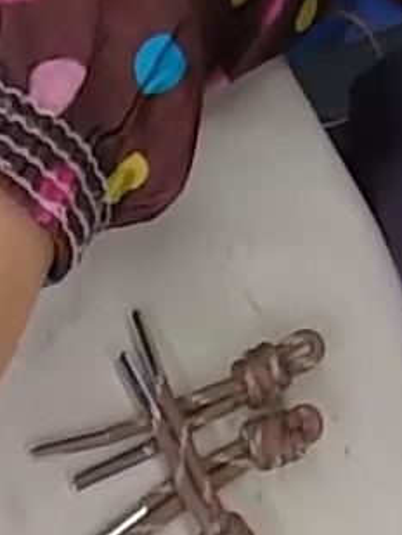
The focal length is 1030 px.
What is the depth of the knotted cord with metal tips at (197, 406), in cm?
30.4
